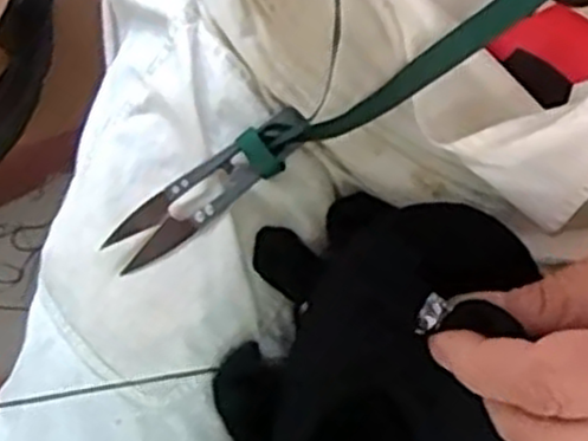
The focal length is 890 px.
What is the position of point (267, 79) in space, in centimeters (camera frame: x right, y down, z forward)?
(-1.2, -6.3, 39.4)

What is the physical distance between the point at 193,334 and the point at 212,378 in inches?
0.75

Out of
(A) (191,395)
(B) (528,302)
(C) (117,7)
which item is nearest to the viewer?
(B) (528,302)

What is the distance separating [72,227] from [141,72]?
0.277ft

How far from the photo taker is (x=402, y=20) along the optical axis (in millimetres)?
278

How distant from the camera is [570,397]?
10.31 inches

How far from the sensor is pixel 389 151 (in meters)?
0.370

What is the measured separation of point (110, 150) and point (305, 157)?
0.090 metres

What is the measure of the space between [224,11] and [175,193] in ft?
0.298

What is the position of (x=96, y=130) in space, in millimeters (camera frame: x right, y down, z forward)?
(-95, -43, 424)

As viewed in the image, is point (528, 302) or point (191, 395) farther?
point (191, 395)

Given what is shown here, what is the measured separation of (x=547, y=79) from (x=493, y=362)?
0.296ft

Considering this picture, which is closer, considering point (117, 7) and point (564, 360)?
point (564, 360)

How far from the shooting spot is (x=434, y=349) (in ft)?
0.985

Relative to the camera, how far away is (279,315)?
381 millimetres

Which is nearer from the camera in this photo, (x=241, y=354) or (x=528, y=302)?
(x=528, y=302)

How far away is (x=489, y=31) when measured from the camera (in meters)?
0.250

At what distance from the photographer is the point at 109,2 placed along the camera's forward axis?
0.480 metres

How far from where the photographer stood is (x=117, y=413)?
0.340 meters

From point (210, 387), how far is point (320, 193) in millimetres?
100

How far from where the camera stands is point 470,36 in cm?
25.7

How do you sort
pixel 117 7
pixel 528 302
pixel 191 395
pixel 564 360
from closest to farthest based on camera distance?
pixel 564 360 < pixel 528 302 < pixel 191 395 < pixel 117 7

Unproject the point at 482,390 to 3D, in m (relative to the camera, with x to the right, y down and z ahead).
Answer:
(0.059, 0.054, 0.286)
